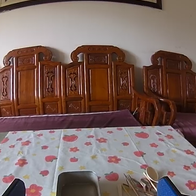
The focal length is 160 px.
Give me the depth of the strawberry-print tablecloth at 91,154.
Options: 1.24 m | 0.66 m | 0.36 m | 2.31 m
0.66 m
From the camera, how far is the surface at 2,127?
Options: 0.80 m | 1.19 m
1.19 m
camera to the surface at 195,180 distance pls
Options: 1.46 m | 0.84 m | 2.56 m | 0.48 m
0.48 m
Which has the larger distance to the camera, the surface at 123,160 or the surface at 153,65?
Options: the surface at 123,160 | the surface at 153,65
the surface at 153,65
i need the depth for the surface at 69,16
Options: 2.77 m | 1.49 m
1.49 m
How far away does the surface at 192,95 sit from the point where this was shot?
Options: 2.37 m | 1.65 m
1.65 m
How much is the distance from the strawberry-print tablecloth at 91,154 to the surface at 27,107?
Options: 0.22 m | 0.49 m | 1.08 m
1.08 m
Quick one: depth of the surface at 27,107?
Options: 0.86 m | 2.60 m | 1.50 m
1.50 m
